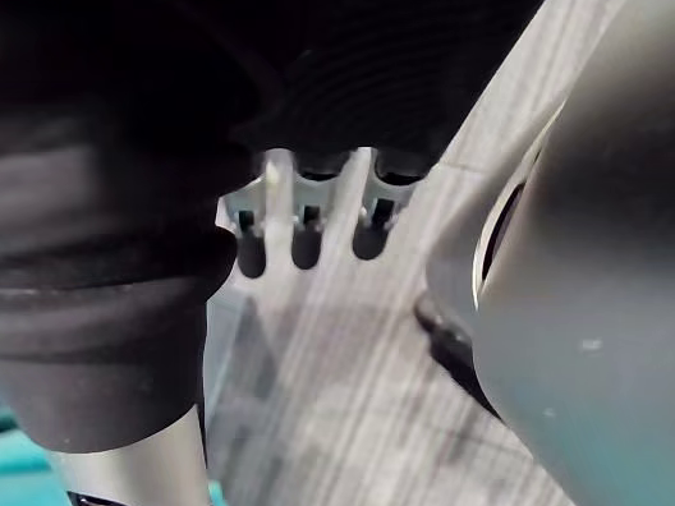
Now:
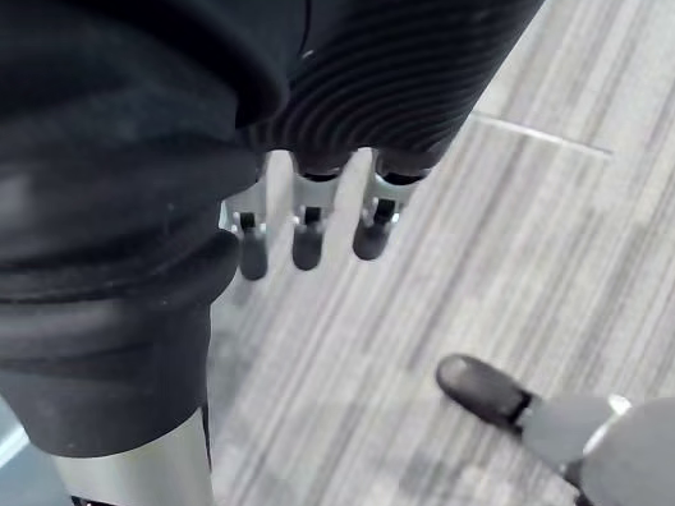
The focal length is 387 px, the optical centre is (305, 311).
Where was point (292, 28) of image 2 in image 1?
on the gripper
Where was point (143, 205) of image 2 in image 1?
on the gripper
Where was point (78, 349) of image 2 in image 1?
on the gripper
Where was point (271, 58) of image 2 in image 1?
on the gripper
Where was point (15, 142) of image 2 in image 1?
on the gripper
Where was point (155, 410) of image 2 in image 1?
on the gripper
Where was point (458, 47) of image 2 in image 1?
on the gripper
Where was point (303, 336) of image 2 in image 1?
[365, 431]
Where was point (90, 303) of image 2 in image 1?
on the gripper
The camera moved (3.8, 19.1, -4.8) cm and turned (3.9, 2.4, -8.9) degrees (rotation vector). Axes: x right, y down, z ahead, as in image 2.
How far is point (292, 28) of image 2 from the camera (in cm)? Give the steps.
In image 1: it moves with the camera, so can't triangulate
Depth: about 5.3 cm
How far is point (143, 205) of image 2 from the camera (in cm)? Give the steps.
In image 1: it moves with the camera, so can't triangulate
Depth: about 4.7 cm
